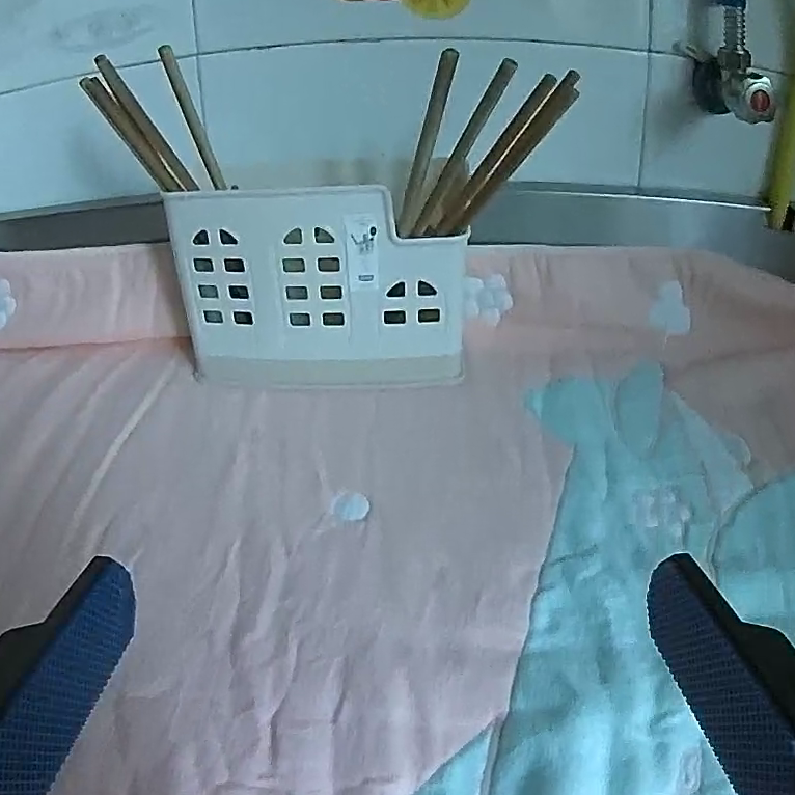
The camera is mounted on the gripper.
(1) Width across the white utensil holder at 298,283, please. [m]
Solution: Roughly 0.187 meters.
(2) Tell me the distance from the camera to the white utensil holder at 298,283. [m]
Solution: Estimated at 0.397 meters.
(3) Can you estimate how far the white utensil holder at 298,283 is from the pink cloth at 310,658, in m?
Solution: It's about 0.229 meters.
